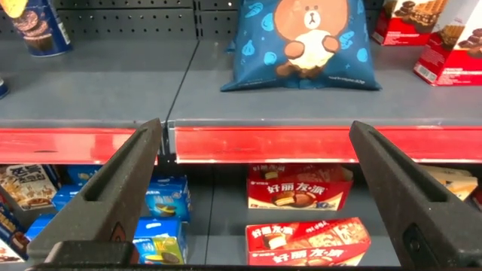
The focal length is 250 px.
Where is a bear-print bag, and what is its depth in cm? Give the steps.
Pixel: (302, 41)
Endpoints: (235, 45), (369, 44)
Span in pixels = √((369 - 235)² + (45 - 44)²) = 134 px
True span ≈ 16.9 cm
Distance = focal length · true span / span in pixels = 250 · 16.9 / 134 = 31.5 cm
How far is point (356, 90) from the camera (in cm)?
33.9
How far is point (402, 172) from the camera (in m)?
0.089
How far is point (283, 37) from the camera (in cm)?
30.7
